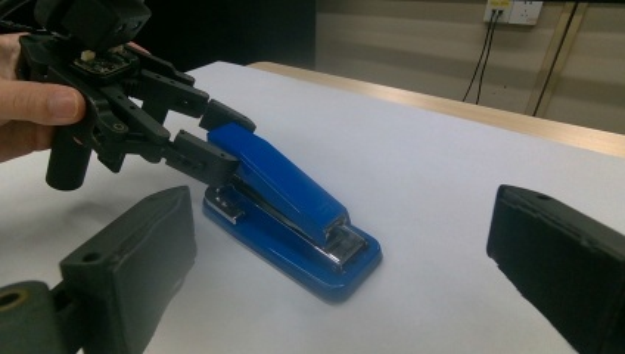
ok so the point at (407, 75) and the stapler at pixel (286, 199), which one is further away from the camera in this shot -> the point at (407, 75)
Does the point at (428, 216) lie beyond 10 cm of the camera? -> yes
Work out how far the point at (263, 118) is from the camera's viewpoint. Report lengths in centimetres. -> 37.4 cm
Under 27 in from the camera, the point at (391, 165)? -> yes
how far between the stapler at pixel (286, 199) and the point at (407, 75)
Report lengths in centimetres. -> 142.9 cm
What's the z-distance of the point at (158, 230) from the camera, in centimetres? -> 7.2 cm
